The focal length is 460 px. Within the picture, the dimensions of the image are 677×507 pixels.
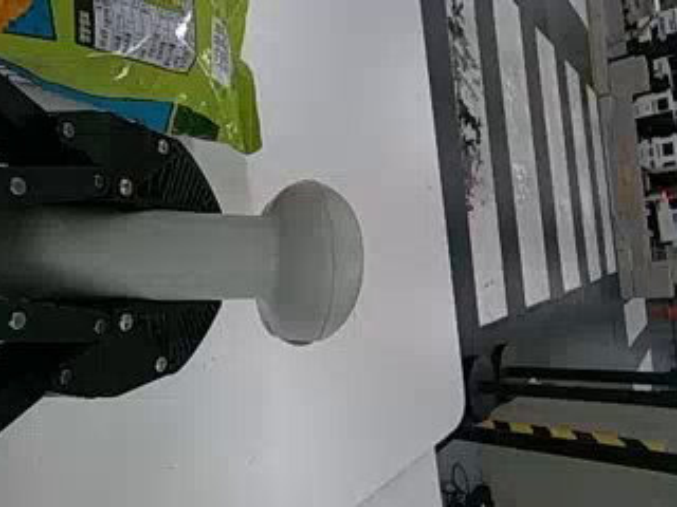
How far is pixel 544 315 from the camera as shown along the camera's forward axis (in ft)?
10.618

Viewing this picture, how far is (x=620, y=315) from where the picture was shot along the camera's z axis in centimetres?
543.2

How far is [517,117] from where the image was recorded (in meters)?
3.156

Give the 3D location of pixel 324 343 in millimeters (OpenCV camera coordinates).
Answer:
(-12, 83, 427)

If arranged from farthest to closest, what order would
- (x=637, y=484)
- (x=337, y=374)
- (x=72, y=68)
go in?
(x=637, y=484)
(x=337, y=374)
(x=72, y=68)

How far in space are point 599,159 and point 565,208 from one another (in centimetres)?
189.6

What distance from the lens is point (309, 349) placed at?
41.3 cm

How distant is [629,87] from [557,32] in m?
1.997

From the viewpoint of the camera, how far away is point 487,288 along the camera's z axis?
2525 mm

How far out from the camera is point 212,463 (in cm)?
33.3

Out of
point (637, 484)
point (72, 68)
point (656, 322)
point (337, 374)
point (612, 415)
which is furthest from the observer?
point (656, 322)

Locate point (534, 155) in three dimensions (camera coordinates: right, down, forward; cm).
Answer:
(148.1, -74.5, 339.0)

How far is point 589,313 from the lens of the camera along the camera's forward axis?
4262 millimetres

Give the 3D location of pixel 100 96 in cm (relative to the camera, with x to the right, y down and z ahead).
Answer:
(-13.4, -8.9, 26.4)

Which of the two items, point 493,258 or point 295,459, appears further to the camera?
point 493,258

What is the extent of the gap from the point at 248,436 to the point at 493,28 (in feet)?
10.739

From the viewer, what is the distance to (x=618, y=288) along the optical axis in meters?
5.500

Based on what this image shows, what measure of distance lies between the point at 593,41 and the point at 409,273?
6.444 m

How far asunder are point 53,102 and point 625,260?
21.666 feet

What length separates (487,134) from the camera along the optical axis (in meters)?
2.724

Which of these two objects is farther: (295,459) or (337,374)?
(337,374)

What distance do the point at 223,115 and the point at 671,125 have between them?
9.284 m
